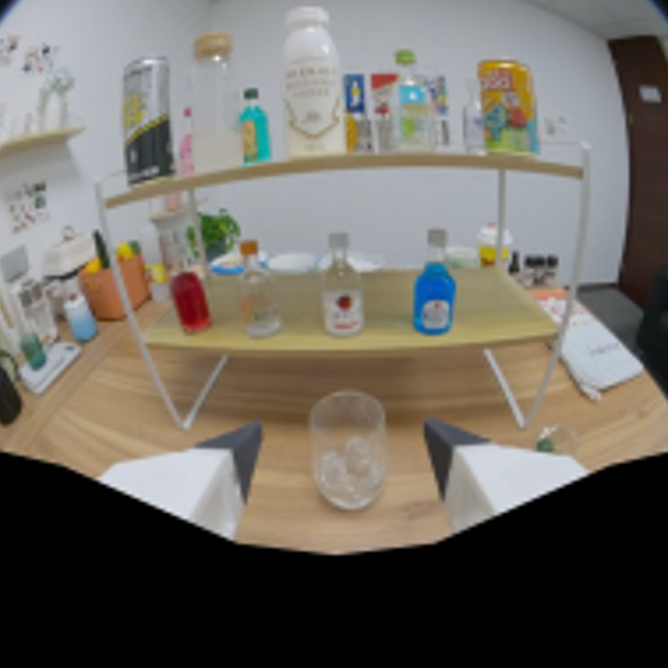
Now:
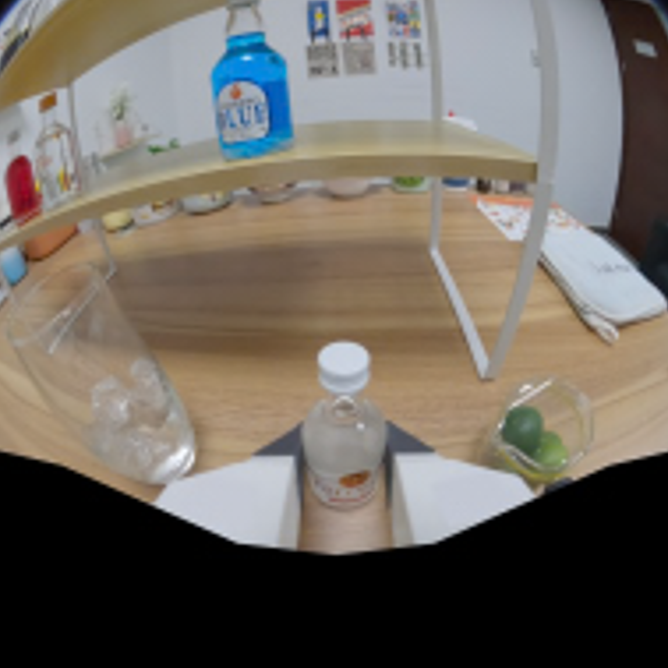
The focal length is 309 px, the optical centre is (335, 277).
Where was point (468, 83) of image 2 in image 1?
hidden
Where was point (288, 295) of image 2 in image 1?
[398, 384]
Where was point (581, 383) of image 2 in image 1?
[576, 427]
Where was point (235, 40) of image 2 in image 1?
[433, 268]
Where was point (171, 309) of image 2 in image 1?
[310, 394]
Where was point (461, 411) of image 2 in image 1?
[512, 446]
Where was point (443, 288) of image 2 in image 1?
[495, 376]
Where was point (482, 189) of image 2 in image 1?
hidden
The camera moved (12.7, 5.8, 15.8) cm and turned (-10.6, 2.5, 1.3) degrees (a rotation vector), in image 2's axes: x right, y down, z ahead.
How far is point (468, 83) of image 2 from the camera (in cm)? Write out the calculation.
Match in image 1: hidden, so can't triangulate
Depth by eye ≈ 153.3 cm
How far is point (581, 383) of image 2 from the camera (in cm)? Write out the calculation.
Match in image 1: (576, 427)
Lens distortion: too large to triangulate
Depth by eye ≈ 17.6 cm
